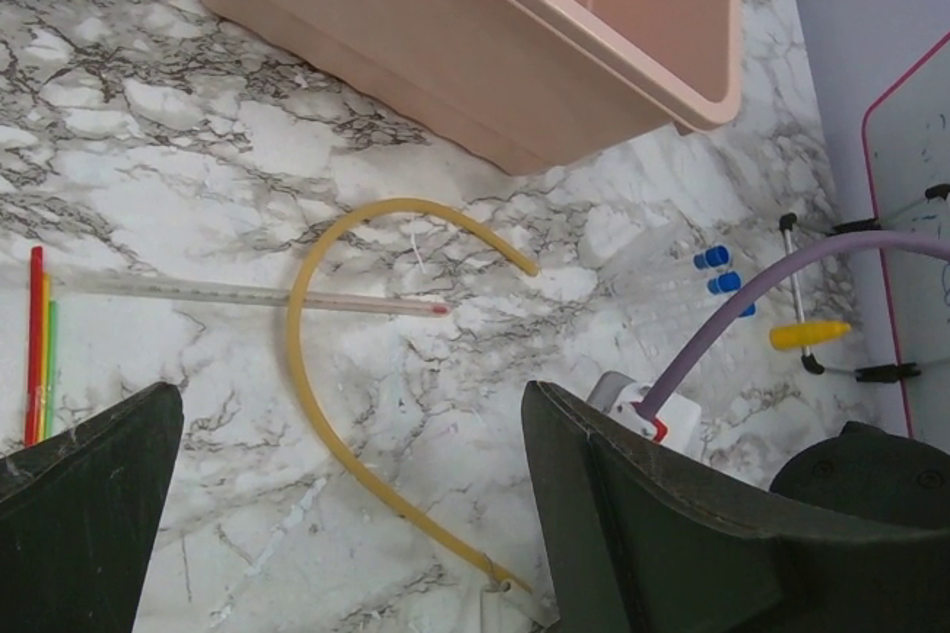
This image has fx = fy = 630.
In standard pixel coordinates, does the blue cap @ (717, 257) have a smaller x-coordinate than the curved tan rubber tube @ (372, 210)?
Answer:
no
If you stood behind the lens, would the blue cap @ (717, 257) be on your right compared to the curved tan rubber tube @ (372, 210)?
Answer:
yes
